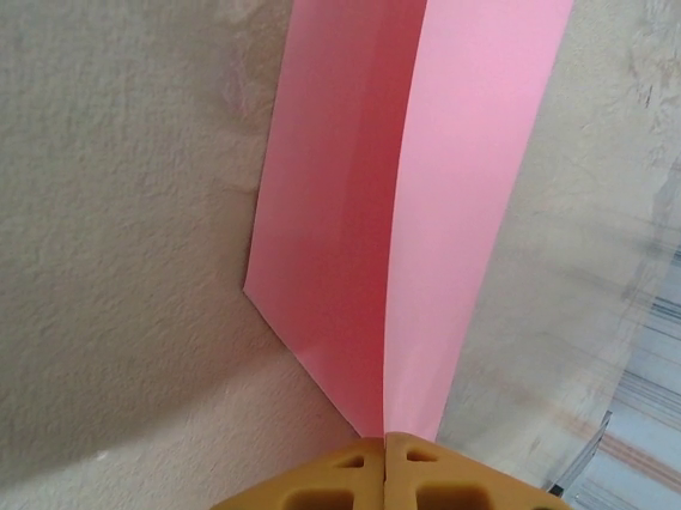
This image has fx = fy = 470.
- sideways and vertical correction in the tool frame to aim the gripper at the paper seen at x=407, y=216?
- right 0.5 cm, up 4.2 cm
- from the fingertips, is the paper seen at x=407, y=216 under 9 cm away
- yes
